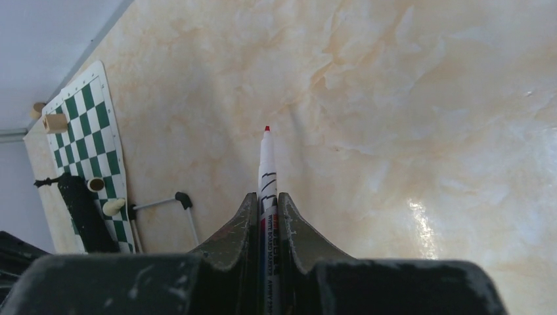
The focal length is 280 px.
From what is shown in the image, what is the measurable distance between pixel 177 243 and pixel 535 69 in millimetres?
375

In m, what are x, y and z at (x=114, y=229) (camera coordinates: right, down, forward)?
(-0.276, 0.118, 0.474)

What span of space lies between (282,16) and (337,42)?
0.173 feet

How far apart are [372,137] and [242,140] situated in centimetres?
12.2

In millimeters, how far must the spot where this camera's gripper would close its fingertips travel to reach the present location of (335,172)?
79

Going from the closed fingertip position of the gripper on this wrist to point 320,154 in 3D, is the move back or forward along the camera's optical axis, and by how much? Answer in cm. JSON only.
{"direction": "forward", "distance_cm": 6.8}

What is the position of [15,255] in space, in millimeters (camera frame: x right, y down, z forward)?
(-399, 146, 426)

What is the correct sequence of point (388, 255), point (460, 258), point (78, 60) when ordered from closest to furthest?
point (460, 258)
point (388, 255)
point (78, 60)

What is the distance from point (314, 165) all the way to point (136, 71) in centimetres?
27.1

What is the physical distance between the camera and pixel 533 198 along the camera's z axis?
0.477 ft

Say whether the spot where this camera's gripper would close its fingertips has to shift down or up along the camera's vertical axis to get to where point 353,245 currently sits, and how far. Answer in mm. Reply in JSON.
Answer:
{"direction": "down", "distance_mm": 45}

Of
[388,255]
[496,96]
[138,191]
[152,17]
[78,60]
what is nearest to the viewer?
[496,96]

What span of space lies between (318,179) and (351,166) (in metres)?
0.030

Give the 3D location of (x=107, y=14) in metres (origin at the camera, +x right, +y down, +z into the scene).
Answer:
(-0.229, -0.194, 0.375)

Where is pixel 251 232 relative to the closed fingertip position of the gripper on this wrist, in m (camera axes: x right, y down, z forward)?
(-0.004, 0.003, -0.060)

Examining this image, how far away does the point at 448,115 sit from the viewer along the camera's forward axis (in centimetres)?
16.2

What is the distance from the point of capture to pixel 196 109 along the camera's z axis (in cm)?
29.7

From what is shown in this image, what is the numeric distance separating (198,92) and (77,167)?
390 millimetres

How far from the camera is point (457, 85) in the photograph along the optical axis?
15.7 cm

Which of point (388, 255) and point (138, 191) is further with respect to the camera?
point (138, 191)

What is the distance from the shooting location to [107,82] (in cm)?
40.6

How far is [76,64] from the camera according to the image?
0.464 metres

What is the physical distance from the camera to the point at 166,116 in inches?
13.05

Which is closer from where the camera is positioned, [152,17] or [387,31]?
[387,31]

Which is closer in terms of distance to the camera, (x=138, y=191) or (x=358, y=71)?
(x=358, y=71)

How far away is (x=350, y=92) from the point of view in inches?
7.67

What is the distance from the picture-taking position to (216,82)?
0.894 feet
